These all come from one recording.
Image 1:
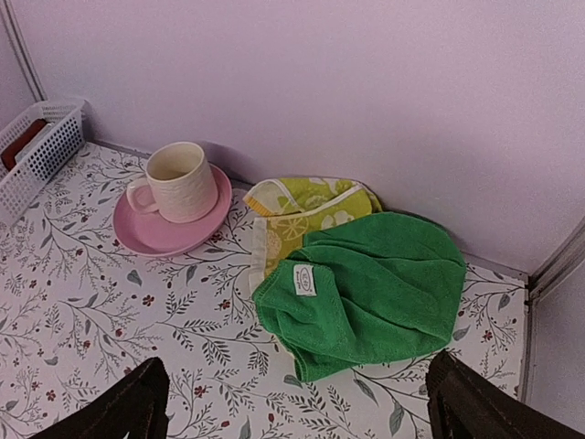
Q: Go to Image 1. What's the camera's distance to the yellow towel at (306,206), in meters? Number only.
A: 0.429
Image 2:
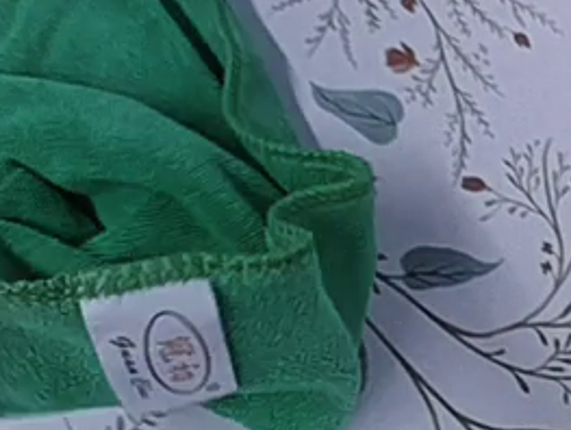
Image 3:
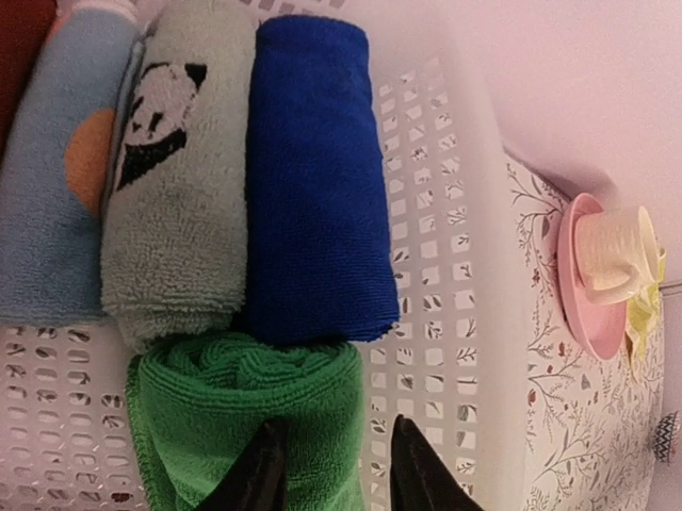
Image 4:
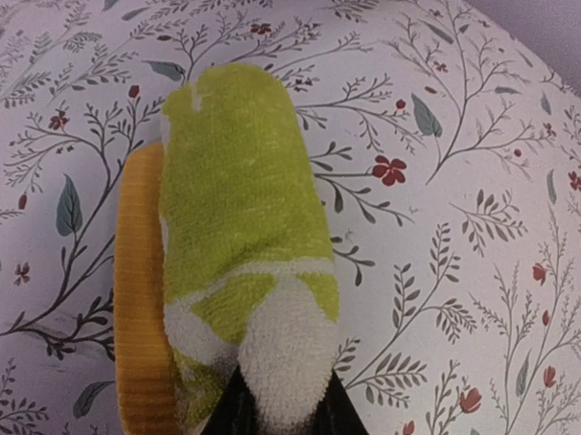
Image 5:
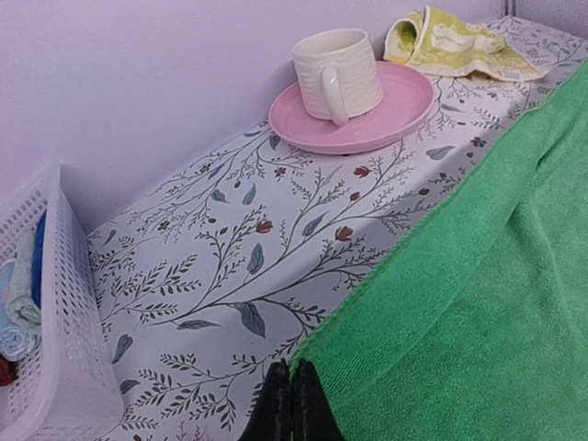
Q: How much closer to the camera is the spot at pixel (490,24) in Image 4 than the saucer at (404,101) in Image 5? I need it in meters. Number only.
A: 0.093
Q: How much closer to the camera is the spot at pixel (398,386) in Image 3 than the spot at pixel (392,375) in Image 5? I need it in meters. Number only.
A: 0.030
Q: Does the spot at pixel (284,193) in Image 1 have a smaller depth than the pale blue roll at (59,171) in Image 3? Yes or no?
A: no
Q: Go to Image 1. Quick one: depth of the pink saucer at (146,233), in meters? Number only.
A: 0.440
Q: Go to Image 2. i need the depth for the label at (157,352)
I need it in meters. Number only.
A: 0.188
